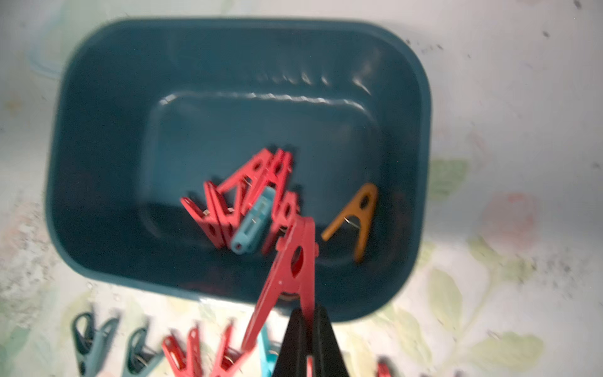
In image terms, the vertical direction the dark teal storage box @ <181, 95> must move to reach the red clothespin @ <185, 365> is down.
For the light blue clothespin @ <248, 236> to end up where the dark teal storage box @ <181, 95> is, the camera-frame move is 0.075 m left, 0.122 m up and 0.036 m forward.
